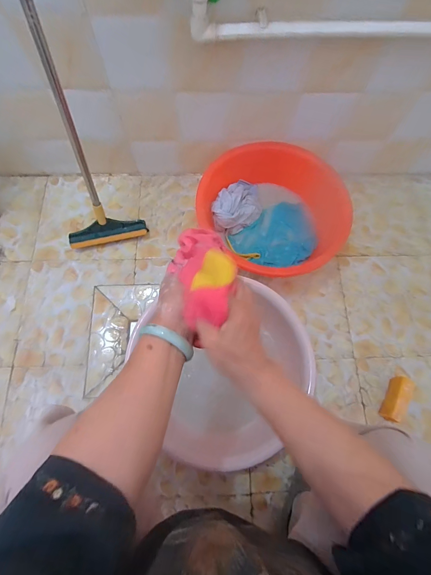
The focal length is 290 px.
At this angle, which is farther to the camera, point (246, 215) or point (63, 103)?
point (246, 215)

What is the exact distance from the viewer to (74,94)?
0.690 meters

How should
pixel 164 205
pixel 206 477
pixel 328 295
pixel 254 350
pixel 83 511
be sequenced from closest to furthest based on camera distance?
pixel 83 511 < pixel 254 350 < pixel 206 477 < pixel 328 295 < pixel 164 205

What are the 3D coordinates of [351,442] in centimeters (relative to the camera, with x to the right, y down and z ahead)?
(13.4, 15.2, 29.1)

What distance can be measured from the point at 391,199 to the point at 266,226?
0.401 metres

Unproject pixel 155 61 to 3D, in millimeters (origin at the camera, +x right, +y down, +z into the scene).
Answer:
(-131, -493, 643)

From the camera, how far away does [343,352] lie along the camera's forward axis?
78.6 centimetres

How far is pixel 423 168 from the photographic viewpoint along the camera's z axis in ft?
3.229

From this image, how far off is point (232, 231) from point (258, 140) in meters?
0.264

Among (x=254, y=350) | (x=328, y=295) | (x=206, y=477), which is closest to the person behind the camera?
(x=254, y=350)

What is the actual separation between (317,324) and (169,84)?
70.5 cm

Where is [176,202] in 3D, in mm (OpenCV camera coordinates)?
(-123, -268, 933)

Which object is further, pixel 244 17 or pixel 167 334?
pixel 244 17

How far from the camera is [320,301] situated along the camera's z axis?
0.823m

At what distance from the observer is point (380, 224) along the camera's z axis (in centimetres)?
90.4

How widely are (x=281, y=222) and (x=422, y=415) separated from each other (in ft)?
2.034

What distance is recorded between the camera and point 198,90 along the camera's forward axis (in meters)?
0.712

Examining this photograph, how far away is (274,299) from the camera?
2.122 feet

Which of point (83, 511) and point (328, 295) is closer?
point (83, 511)

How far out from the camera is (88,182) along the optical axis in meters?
0.709

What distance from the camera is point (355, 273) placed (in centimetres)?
85.9

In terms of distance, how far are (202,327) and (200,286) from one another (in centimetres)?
5.1

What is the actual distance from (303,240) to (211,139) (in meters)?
0.395
